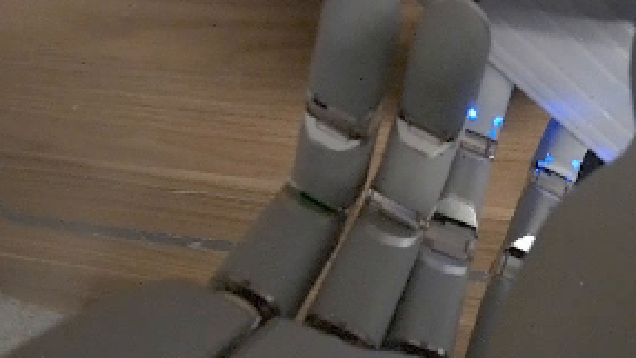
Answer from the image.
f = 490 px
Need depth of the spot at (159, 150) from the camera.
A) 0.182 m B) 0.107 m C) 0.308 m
C
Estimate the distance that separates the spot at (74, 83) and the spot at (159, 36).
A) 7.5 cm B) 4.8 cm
A
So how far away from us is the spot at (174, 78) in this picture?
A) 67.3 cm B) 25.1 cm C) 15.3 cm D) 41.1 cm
B
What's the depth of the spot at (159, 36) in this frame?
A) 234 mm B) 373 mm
A
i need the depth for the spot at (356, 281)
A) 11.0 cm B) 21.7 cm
A
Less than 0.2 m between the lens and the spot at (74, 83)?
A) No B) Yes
A
